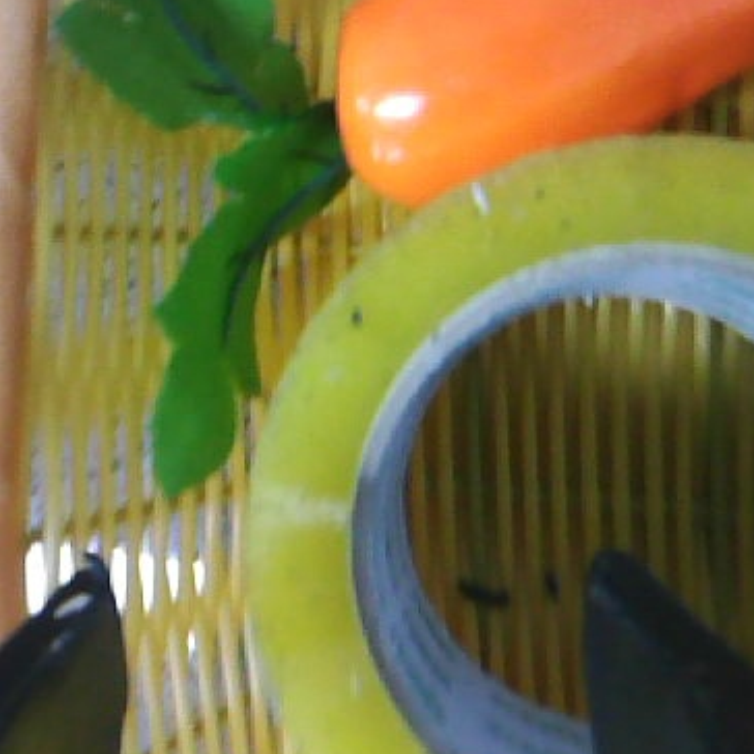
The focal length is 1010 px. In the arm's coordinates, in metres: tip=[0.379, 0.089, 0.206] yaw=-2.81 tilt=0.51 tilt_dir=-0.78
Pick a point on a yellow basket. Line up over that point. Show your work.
Yellow basket: at (54, 351)
Where the gripper would land: (395, 594)
Gap right in the image ≈ -0.052 m
Gap up in the image ≈ 0.039 m
Image right, in the arm's axes = (cos(yaw), sin(yaw)) = (cos(-2.81), sin(-2.81)) = (-0.946, -0.326)
Image up, in the arm's axes = (-sin(yaw), cos(yaw)) = (0.326, -0.946)
Move = gap right × image right + gap up × image up = -0.052 × (-0.946, -0.326) + 0.039 × (0.326, -0.946) = (0.062, -0.020) m
New position = tip + move = (0.379, 0.089) + (0.062, -0.020) = (0.441, 0.069) m
Distance to move = √(0.062² + (-0.020)²) = 0.065 m
Lined up before moving (within 0.02 m)? 0.065 ≥ 0.02, so no
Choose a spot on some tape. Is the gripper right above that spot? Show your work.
Tape: at (746, 235)
Where the gripper would land: (395, 594)
Gap right in the image ≈ 0.050 m
Gap up in the image ≈ 0.048 m
Image right, in the arm's axes = (cos(yaw), sin(yaw)) = (cos(-2.81), sin(-2.81)) = (-0.946, -0.326)
Image up, in the arm's axes = (-sin(yaw), cos(yaw)) = (0.326, -0.946)
Move = gap right × image right + gap up × image up = 0.050 × (-0.946, -0.326) + 0.048 × (0.326, -0.946) = (-0.032, -0.062) m
New position = tip + move = (0.379, 0.089) + (-0.032, -0.062) = (0.347, 0.027) m
Distance to move = √((-0.032)² + (-0.062)²) = 0.070 m
Lined up (within 0.02 m)? 0.070 ≥ 0.02, so no
